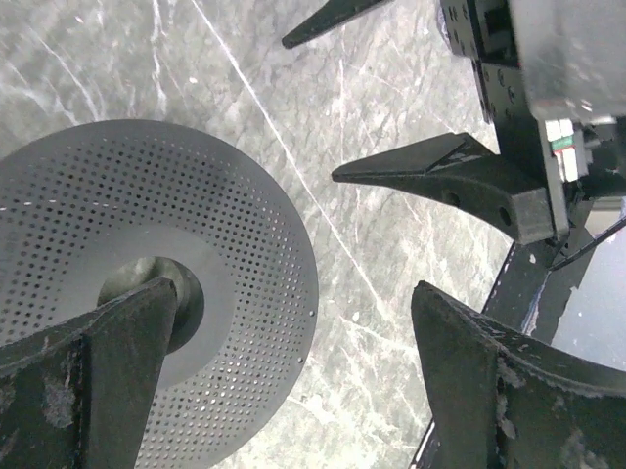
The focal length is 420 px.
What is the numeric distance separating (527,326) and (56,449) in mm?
480

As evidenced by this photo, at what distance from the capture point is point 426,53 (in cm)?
39.1

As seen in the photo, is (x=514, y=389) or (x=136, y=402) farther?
(x=136, y=402)

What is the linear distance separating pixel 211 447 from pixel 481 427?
19.6 centimetres

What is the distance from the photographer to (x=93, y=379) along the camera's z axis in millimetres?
92

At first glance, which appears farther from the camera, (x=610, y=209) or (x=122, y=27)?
(x=610, y=209)

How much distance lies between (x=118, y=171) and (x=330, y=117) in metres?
0.185

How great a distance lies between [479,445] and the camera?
0.089 metres

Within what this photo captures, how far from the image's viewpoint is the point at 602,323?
531 millimetres

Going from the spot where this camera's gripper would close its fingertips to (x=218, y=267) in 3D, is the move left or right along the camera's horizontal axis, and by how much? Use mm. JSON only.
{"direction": "left", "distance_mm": 46}

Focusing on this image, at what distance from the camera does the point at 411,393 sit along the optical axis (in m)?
0.395

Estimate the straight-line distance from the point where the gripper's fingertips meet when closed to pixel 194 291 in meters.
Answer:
0.108

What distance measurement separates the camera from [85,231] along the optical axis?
0.209 metres

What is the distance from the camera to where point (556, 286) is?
48.3 centimetres

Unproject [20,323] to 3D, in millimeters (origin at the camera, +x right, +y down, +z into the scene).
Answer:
(-138, 42, 196)

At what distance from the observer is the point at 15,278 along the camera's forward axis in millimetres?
194

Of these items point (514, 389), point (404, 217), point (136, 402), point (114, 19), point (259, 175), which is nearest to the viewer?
point (514, 389)

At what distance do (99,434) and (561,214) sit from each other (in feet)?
0.515

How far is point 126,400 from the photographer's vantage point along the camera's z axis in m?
0.109

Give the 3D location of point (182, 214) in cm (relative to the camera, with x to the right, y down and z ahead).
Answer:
(-7.1, -1.1, 22.9)

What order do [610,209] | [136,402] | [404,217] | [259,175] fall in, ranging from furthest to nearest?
1. [610,209]
2. [404,217]
3. [259,175]
4. [136,402]

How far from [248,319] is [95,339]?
0.524 ft

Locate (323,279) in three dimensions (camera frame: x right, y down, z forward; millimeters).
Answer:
(8, 37, 348)

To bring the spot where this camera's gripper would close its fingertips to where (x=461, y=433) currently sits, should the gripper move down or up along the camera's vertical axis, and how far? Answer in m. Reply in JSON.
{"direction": "down", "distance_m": 0.029}

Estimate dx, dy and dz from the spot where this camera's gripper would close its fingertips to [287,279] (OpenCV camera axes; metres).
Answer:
(-0.008, 0.009, 0.110)

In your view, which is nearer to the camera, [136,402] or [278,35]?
[136,402]
